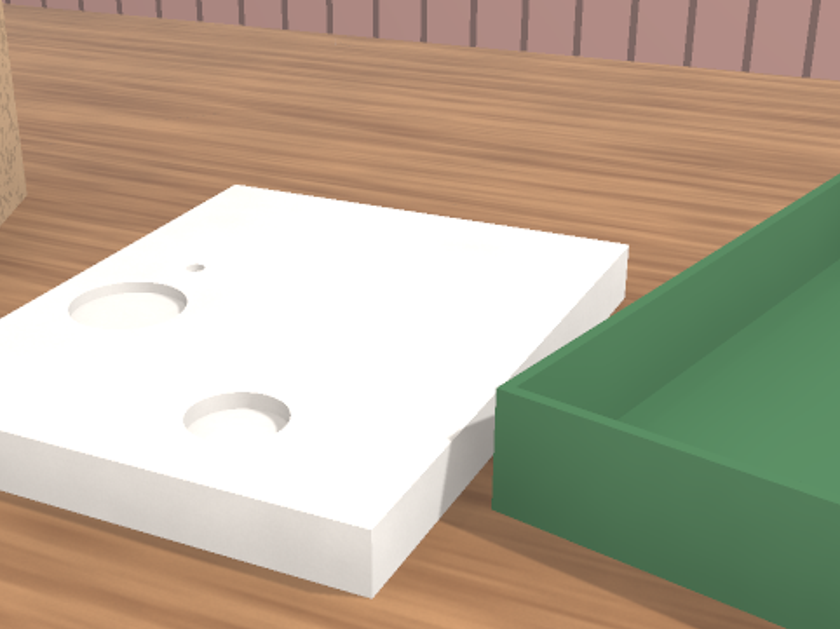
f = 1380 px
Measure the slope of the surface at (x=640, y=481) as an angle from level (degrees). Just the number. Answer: 90
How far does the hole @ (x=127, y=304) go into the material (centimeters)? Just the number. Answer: 0.3
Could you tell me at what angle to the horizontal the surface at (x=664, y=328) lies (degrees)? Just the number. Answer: 90
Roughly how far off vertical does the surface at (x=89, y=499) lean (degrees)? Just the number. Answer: 0
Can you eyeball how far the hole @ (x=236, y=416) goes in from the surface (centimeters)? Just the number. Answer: 0.5
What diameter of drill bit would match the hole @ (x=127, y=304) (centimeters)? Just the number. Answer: 3.5
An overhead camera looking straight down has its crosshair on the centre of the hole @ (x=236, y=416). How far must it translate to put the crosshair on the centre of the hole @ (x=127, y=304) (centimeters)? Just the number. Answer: 7.9
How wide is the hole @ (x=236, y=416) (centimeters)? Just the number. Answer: 2.6
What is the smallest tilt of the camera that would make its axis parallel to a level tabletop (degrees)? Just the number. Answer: 24
